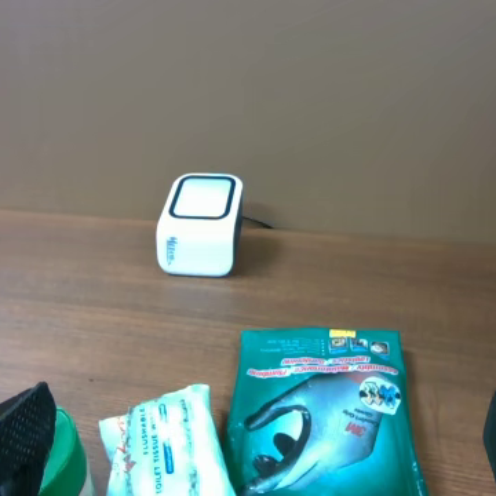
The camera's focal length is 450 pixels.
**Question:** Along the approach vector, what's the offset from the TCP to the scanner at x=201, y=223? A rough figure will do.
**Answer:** 40 centimeters

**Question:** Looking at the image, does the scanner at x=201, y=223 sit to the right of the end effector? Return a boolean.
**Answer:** false

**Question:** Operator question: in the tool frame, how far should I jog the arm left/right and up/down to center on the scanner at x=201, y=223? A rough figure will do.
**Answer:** left 8 centimeters / down 12 centimeters

